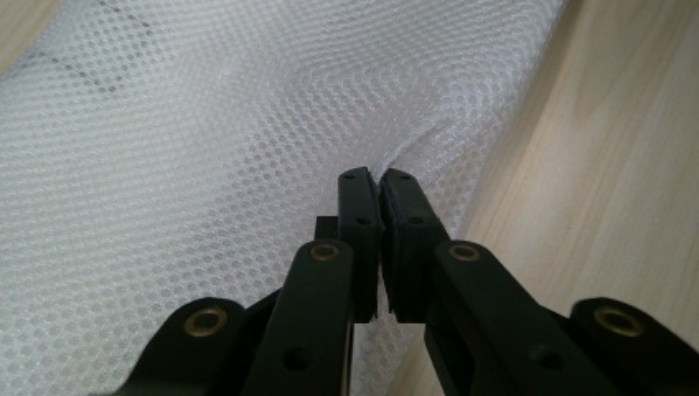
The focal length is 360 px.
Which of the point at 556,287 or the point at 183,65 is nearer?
the point at 556,287

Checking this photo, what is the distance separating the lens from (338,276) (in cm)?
6.8

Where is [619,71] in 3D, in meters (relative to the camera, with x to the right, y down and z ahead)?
(0.111, -0.052, 0.146)

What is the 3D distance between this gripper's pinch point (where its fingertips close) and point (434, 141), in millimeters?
32

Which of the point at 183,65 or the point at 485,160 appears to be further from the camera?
the point at 183,65

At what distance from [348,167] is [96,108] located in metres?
0.11

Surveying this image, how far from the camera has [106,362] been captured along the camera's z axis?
0.361 feet

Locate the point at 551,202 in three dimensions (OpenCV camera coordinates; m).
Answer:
(0.077, 0.001, 0.136)

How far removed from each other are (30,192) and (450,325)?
0.518 ft

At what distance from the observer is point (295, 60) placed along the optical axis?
0.487ft

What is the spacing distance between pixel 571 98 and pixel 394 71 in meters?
0.07

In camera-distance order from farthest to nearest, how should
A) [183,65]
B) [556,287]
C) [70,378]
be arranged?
[183,65]
[556,287]
[70,378]

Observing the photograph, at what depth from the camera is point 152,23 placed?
0.16 m

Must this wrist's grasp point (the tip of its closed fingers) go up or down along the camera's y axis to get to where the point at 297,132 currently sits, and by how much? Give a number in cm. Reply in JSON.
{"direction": "up", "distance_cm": 2.7}

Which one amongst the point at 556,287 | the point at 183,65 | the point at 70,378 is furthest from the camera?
the point at 183,65

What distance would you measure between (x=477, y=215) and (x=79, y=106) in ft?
0.55

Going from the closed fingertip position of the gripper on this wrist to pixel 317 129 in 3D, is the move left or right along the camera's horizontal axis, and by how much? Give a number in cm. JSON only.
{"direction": "left", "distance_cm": 2.2}

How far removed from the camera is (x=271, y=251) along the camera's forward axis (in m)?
0.12

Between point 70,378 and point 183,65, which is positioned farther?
point 183,65

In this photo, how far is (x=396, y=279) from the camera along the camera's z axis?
8.3cm

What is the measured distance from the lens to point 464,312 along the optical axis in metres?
0.06

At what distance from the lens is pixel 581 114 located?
0.469ft

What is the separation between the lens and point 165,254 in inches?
4.94

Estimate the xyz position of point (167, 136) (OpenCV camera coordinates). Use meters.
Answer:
(-0.074, -0.025, 0.145)

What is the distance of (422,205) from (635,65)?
0.13 meters

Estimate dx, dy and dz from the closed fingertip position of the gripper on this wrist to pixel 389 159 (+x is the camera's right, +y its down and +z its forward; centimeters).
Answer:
(0.4, -1.5, 1.2)

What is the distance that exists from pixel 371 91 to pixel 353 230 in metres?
0.07
